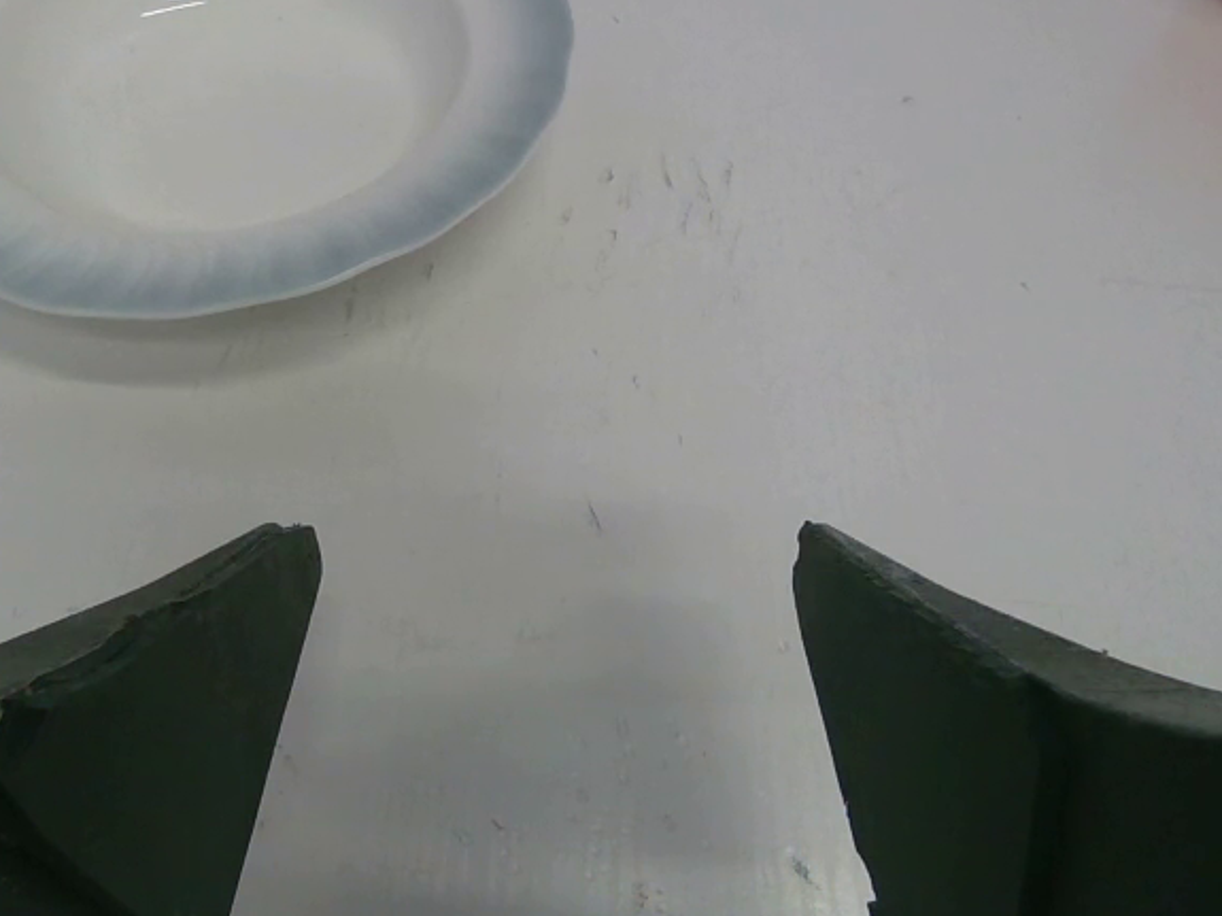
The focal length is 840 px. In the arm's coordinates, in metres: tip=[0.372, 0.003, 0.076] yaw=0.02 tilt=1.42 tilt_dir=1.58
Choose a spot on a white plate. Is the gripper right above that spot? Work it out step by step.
White plate: at (132, 122)
Going straight down, the gripper lands at: (536, 643)
Offset right in the picture ≈ -0.133 m
Offset up in the picture ≈ 0.161 m
Picture right, in the arm's axes = (cos(yaw), sin(yaw)) = (cos(0.02), sin(0.02)) = (1.000, 0.020)
Picture up, in the arm's axes = (-sin(yaw), cos(yaw)) = (-0.020, 1.000)
Move = offset right × picture right + offset up × picture up = -0.133 × (1.000, 0.020) + 0.161 × (-0.020, 1.000) = (-0.136, 0.158) m
New position = tip + move = (0.372, 0.003) + (-0.136, 0.158) = (0.236, 0.161) m
Distance to move = √((-0.136)² + 0.158²) = 0.208 m
Lined up (within 0.02 m)? 0.208 ≥ 0.02, so no
